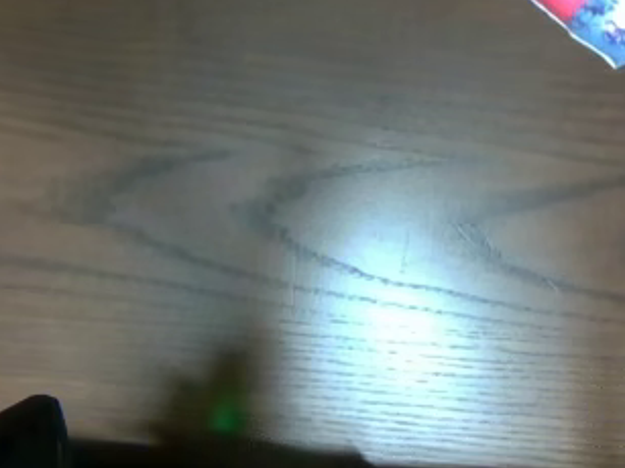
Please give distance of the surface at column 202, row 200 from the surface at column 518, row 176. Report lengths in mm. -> 167 mm
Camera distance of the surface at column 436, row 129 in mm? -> 330 mm
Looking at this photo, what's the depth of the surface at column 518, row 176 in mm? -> 334 mm
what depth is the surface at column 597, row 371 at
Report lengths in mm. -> 373 mm
